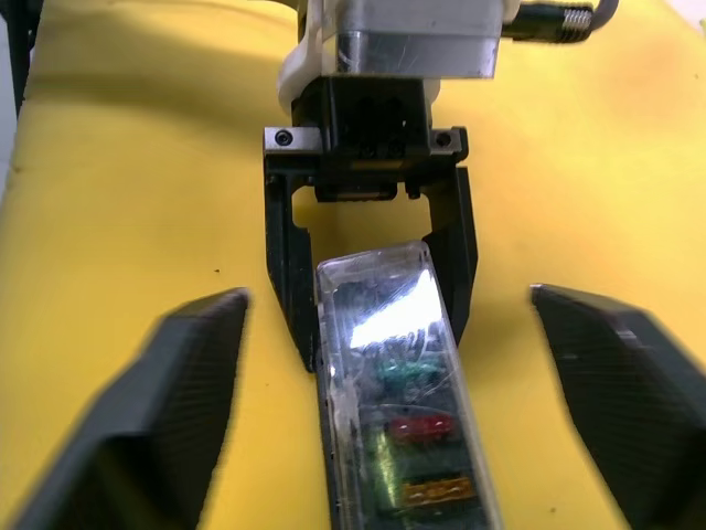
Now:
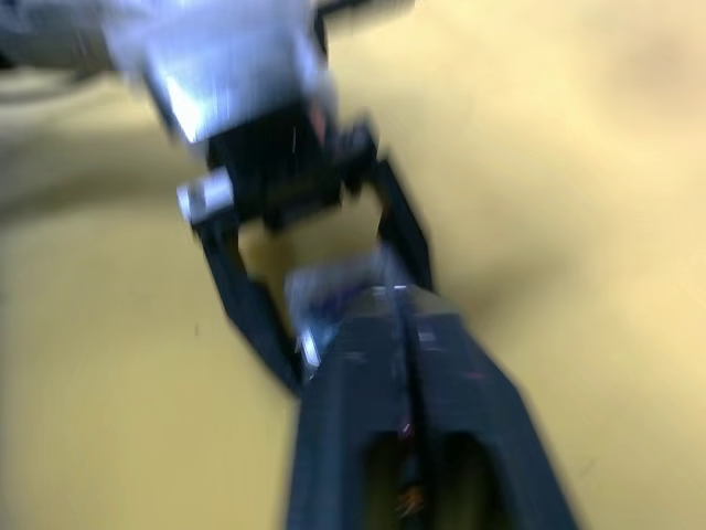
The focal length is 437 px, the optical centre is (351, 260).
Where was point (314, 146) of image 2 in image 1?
[412, 137]
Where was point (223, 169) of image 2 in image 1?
[314, 123]
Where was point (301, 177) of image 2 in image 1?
[388, 161]
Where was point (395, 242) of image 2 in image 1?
[445, 252]
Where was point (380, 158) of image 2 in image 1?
[456, 170]
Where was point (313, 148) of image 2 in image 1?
[410, 139]
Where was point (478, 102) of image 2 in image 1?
[532, 149]
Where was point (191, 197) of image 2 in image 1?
[276, 140]
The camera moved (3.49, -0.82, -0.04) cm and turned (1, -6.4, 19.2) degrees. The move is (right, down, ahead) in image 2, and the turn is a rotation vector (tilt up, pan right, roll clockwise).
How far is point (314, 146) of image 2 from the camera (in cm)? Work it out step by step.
Match in image 1: (412, 137)
Lens distortion: small
Corrected for the turn = (412, 137) rotated by (-1, 6.4, -19.2) degrees = (418, 122)
Parallax in x = 418 − 314 = 104 px
Pixels from centre = 418 − 351 = 67 px
Depth = (focal length × move right − pixels from centre × move ahead) ÷ parallax = (437 × 3.49 − 67 × (-0.04)) ÷ 104 = (1525.13 − (-2.68)) ÷ 104 = 1527.81 ÷ 104 = 14.7 cm
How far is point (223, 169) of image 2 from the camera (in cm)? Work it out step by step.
Match in image 1: (314, 123)
Lens distortion: small
Corrected for the turn = (314, 123) rotated by (-1, 6.4, -19.2) degrees = (321, 144)
Parallax in x = 321 − 223 = 98 px
Pixels from centre = 321 − 351 = -30 px
Depth = (focal length × move right − pixels from centre × move ahead) ÷ parallax = (437 × 3.49 − (-30) × (-0.04)) ÷ 98 = (1525.13 − 1.2) ÷ 98 = 1523.93 ÷ 98 = 15.6 cm
